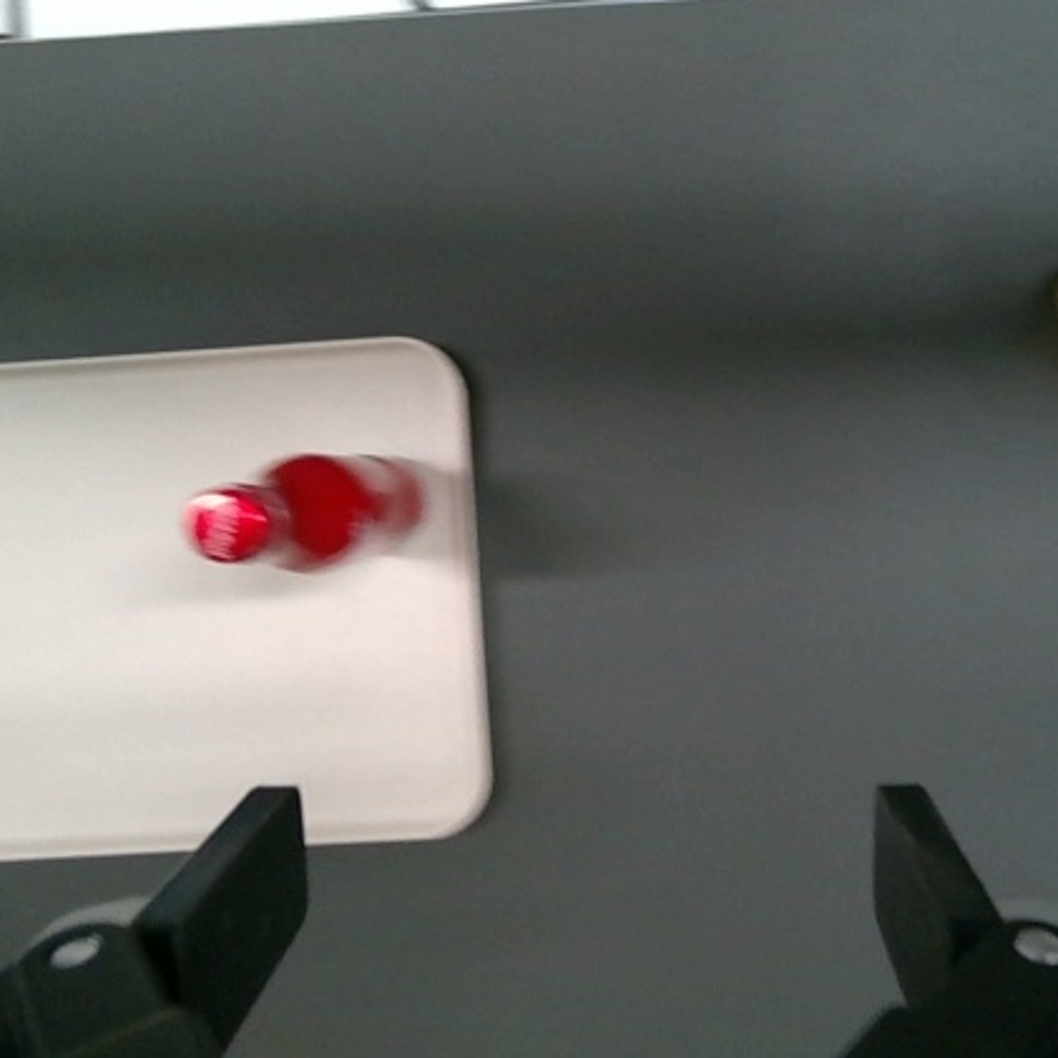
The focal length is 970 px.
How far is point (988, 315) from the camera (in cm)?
52.2
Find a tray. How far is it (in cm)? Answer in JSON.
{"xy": [49, 674], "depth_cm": 52.4}
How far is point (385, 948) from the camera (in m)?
0.525
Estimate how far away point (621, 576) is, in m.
0.523
